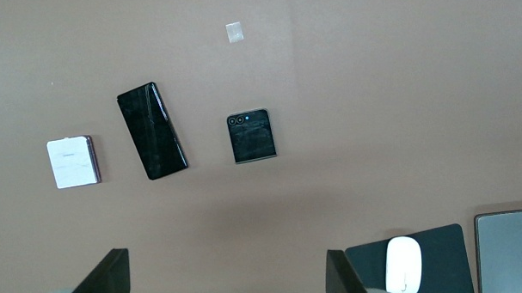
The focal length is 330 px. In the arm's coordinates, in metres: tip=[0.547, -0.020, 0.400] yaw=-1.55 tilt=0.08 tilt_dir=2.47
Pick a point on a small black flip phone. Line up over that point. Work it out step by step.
Small black flip phone: pixel (251, 137)
Spot straight below the gripper: (255, 132)
Error right in the picture ≈ -0.008 m
Error up in the picture ≈ -0.008 m
Picture right, in the arm's axes = (cos(yaw), sin(yaw)) = (cos(-1.55), sin(-1.55)) = (0.021, -1.000)
Picture up, in the arm's axes = (-sin(yaw), cos(yaw)) = (1.000, 0.021)
Move = error right × picture right + error up × picture up = -0.008 × (0.021, -1.000) + (-0.008) × (1.000, 0.021) = (-0.008, 0.008) m
Target = tip + move = (0.547, -0.020) + (-0.008, 0.008) = (0.539, -0.012) m
Distance to move = √((-0.008)² + 0.008²) = 0.011 m
Lined up to begin with (within 0.02 m)? 0.011 < 0.02, so yes
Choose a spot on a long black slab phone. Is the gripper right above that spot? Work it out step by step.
Long black slab phone: pixel (152, 131)
Spot straight below the gripper: (255, 132)
Error right in the picture ≈ -0.178 m
Error up in the picture ≈ 0.005 m
Picture right, in the arm's axes = (cos(yaw), sin(yaw)) = (cos(-1.55), sin(-1.55)) = (0.021, -1.000)
Picture up, in the arm's axes = (-sin(yaw), cos(yaw)) = (1.000, 0.021)
Move = error right × picture right + error up × picture up = -0.178 × (0.021, -1.000) + 0.005 × (1.000, 0.021) = (0.001, 0.178) m
Target = tip + move = (0.547, -0.020) + (0.001, 0.178) = (0.548, 0.158) m
Distance to move = √(0.001² + 0.178²) = 0.178 m
Lined up (within 0.02 m)? 0.178 ≥ 0.02, so no
